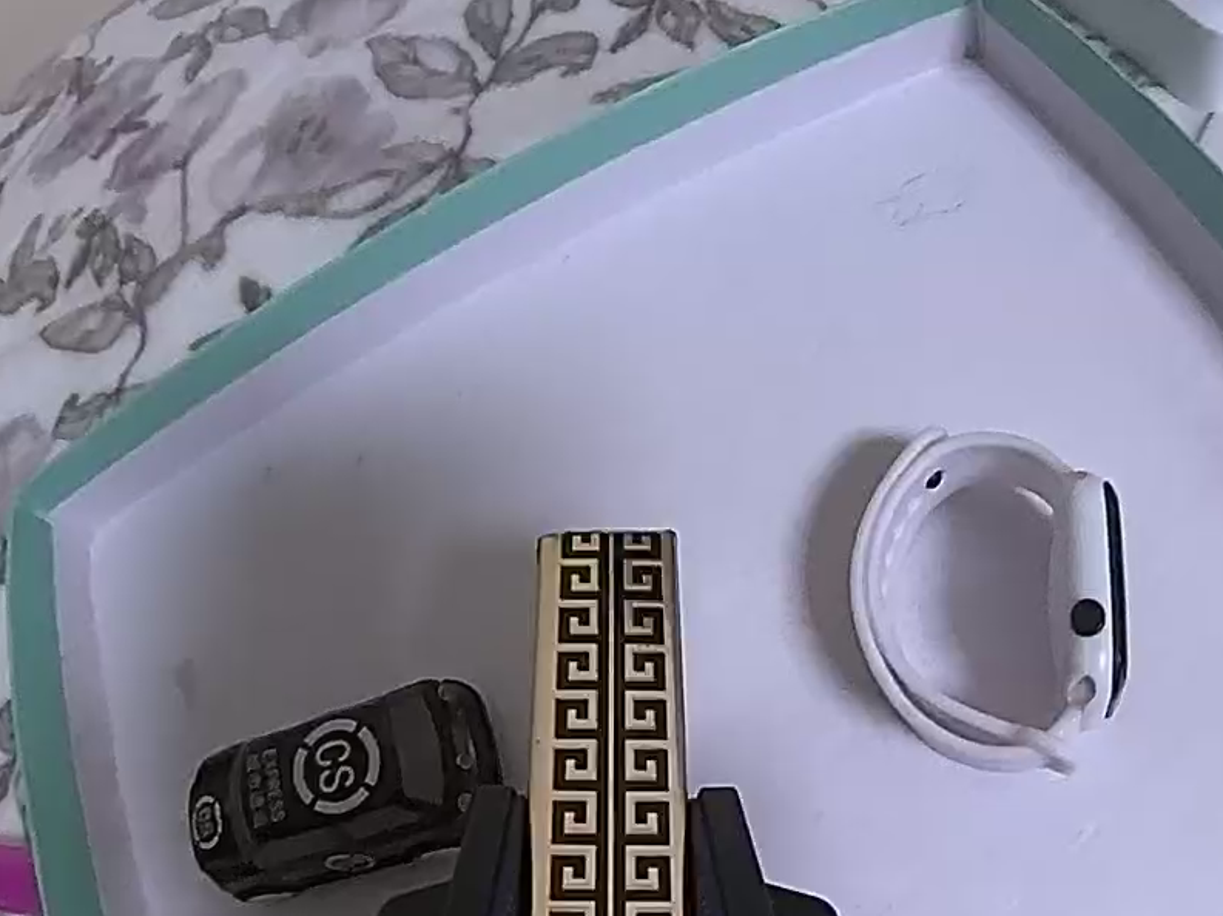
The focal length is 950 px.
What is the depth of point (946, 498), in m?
0.178
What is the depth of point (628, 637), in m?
0.132
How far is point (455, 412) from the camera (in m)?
0.221
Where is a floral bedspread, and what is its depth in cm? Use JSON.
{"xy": [127, 219], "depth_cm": 30.3}
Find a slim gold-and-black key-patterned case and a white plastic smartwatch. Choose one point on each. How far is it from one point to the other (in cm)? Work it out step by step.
Slim gold-and-black key-patterned case: pixel (606, 798), depth ≈ 11.9 cm
White plastic smartwatch: pixel (941, 463), depth ≈ 16.2 cm
Difference in the image plane ≈ 7.7 cm
Depth difference = 16.2 − 11.9 = 4.3 cm
Distance = √(difference in the image plane² + depth difference²) = √(7.7² + 4.3²) = 8.8 cm
